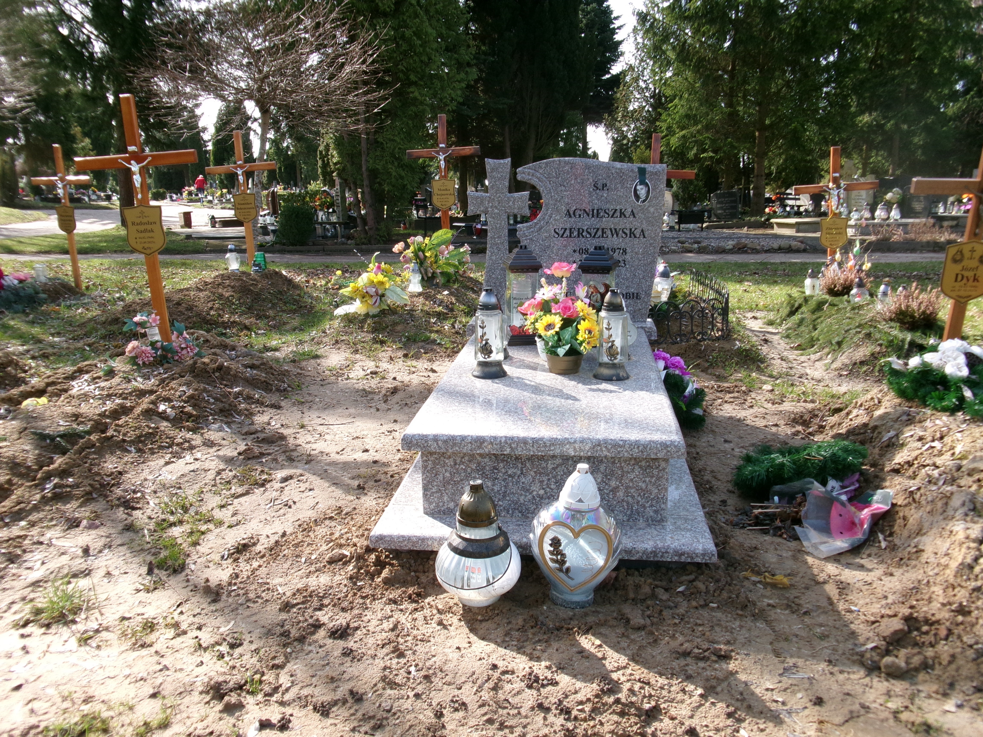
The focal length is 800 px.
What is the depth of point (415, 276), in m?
6.502
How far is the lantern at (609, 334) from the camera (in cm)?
285.4
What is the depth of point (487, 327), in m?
2.837
